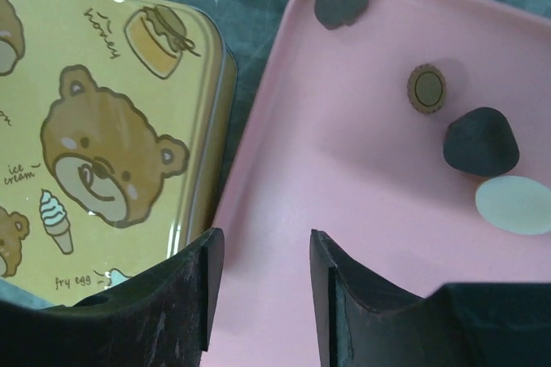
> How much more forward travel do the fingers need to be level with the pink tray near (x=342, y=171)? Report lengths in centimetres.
Roughly 6.2 centimetres.
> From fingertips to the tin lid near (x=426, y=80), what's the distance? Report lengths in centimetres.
Roughly 11.2 centimetres.
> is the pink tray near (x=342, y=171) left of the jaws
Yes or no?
No.
